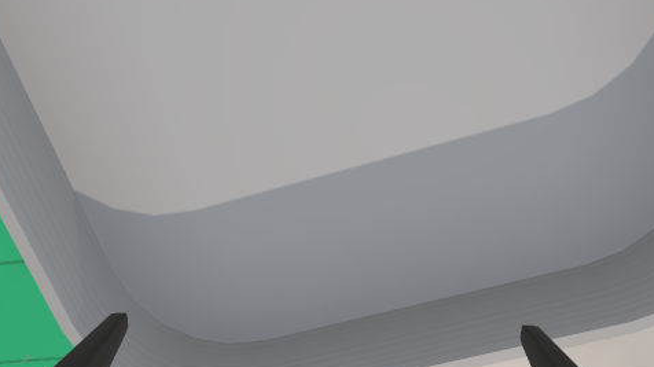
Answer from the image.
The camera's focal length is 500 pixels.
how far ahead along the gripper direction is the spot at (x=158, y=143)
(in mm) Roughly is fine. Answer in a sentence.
The gripper's remaining advance to be level with the spot at (x=158, y=143) is 64 millimetres.
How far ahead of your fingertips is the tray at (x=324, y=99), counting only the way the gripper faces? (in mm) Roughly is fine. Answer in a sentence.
Along where the gripper points, the separation between its tips and the tray is 63 millimetres.
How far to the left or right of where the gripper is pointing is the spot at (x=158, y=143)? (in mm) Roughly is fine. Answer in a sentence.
The left-right offset of the spot at (x=158, y=143) with respect to the end effector is 52 millimetres left.
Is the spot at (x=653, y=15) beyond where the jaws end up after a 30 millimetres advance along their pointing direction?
yes
